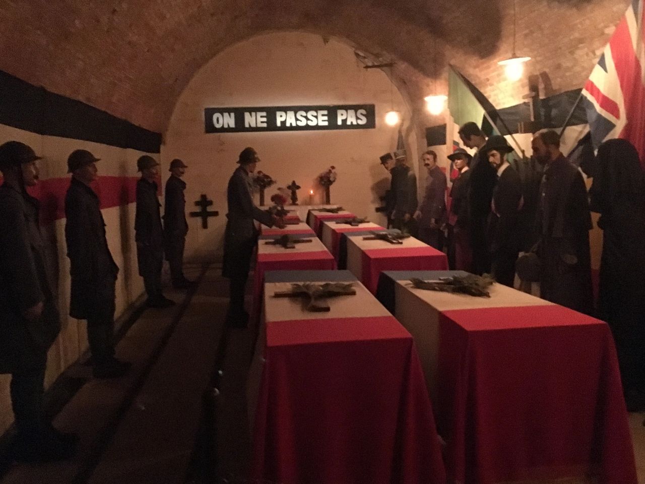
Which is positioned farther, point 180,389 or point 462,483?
point 180,389

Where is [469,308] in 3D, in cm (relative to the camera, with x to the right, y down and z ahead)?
(67, 31, 256)

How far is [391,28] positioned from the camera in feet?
24.5

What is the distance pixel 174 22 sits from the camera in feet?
19.5

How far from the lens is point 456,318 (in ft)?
7.87

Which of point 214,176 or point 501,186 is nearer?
point 501,186

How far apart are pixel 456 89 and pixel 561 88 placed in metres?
1.86

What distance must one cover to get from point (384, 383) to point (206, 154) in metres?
7.71

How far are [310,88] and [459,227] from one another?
4.70 meters

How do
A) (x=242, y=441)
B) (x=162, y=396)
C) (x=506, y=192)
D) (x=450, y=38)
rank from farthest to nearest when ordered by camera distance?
(x=450, y=38)
(x=506, y=192)
(x=162, y=396)
(x=242, y=441)

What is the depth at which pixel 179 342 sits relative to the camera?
5008mm

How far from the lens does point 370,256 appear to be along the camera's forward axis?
4121 mm

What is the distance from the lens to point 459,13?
5828mm

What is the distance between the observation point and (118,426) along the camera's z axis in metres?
3.41

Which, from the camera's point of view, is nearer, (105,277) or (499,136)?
(105,277)

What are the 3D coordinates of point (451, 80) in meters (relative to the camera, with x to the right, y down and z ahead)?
(1.58, -1.98, 6.85)

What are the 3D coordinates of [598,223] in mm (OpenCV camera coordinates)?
(1751, -117, 3549)

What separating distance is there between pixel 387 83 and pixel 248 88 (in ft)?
7.68

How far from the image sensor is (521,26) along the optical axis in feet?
16.7

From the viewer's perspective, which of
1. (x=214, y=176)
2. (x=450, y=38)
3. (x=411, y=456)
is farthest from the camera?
(x=214, y=176)

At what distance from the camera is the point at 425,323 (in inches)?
106

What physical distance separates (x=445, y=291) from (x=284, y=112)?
7077 millimetres

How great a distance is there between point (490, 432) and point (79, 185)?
3.01m
